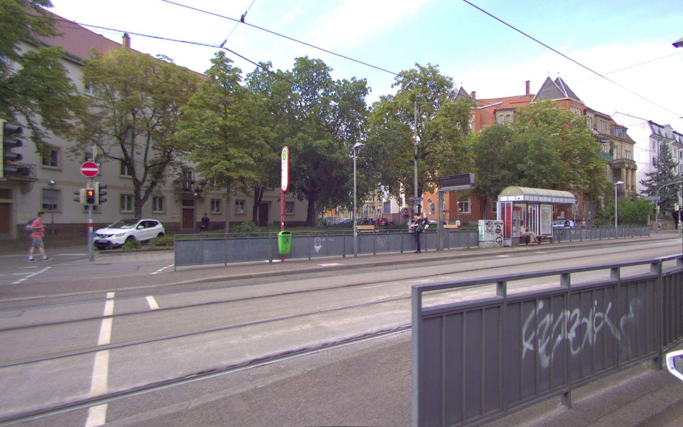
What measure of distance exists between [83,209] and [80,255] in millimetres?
17036

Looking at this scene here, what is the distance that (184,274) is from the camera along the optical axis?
28.1 feet

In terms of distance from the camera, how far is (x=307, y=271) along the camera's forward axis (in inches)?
373

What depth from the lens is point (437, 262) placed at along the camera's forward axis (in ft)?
37.4

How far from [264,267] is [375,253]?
16.8 ft

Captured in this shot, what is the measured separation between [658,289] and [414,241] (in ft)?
37.8

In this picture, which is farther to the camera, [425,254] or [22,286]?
[425,254]

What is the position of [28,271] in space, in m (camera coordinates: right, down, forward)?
(-9.05, 1.53, 10.04)

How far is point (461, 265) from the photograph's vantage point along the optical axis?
34.9 ft

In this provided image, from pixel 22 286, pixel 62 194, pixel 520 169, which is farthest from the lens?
pixel 520 169

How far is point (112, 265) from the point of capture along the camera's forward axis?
11.3m

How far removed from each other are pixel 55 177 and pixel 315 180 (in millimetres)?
19259

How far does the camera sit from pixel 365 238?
13.6m

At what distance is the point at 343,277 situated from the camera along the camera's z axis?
28.6 feet

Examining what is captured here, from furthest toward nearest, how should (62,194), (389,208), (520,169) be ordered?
(389,208) > (520,169) > (62,194)

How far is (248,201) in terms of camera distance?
4211 centimetres

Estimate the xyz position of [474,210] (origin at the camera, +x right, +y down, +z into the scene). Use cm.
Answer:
(1890, -81, 5069)

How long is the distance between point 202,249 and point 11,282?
13.4 feet

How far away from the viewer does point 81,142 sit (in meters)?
27.8

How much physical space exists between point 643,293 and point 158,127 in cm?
3523

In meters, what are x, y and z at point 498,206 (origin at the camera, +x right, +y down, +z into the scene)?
(8.04, -0.49, 18.24)

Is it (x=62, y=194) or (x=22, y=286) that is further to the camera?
(x=62, y=194)

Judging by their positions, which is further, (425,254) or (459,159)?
(459,159)
